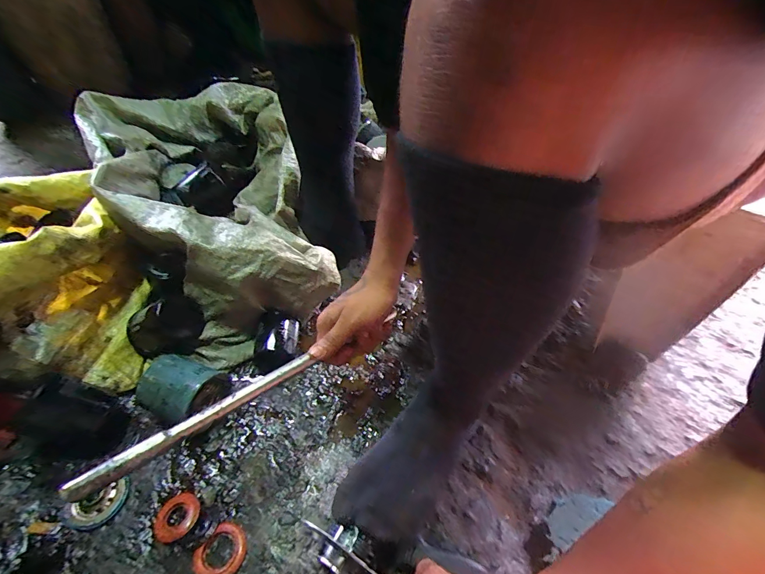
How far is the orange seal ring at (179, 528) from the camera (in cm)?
42.2
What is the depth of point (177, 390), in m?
0.439
